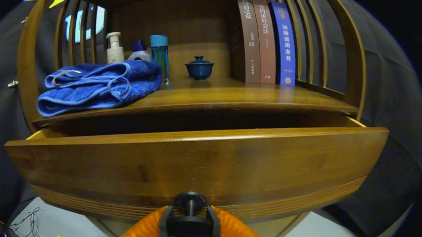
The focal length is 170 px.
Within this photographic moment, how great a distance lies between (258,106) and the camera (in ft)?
0.585

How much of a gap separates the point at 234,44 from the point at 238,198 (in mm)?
415

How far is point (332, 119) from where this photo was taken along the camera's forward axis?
192 millimetres

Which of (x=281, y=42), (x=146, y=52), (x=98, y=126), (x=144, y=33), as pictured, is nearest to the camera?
(x=98, y=126)

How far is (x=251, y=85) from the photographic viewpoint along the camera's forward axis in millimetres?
309

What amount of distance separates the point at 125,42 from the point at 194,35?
0.230 m

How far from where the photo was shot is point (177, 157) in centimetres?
11.6

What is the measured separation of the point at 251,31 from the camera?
309 mm

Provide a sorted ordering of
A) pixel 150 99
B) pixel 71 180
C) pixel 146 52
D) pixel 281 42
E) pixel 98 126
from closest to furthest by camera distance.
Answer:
pixel 71 180
pixel 98 126
pixel 150 99
pixel 281 42
pixel 146 52

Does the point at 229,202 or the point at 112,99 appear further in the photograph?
the point at 112,99

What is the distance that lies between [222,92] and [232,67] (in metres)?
0.282

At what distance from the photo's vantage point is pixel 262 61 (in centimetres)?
33.8

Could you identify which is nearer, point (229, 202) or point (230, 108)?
point (229, 202)

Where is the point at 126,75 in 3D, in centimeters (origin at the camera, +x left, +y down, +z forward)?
(10.8, -6.9, 19.2)

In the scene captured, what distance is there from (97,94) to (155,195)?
0.156 metres

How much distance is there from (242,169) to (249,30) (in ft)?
1.090

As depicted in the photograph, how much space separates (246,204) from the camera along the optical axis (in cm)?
13.6

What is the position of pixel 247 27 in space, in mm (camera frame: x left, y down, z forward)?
(-85, -233, 305)

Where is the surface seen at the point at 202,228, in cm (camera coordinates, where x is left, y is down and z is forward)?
(0.4, 8.4, 8.7)

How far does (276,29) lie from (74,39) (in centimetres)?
47.1

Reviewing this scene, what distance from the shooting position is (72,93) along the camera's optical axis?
0.168 metres

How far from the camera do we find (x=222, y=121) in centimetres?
18.1

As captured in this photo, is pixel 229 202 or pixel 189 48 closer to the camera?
pixel 229 202
